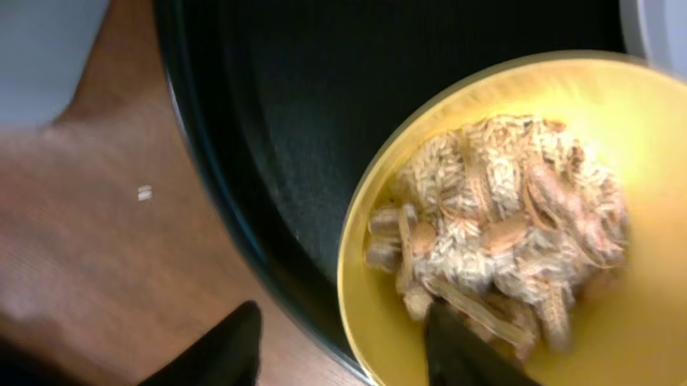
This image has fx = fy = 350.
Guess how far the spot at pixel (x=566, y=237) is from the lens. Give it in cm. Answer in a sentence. That's 12.8 cm.
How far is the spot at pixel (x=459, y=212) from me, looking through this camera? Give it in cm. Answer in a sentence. It's 13.0 cm away.
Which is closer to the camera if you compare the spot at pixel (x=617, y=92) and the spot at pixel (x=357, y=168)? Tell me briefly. Should be the spot at pixel (x=617, y=92).
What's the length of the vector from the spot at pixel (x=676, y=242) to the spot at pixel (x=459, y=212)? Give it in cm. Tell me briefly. ~6.8 cm
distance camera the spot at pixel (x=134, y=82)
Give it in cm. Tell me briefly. Looks like 14.3 cm.
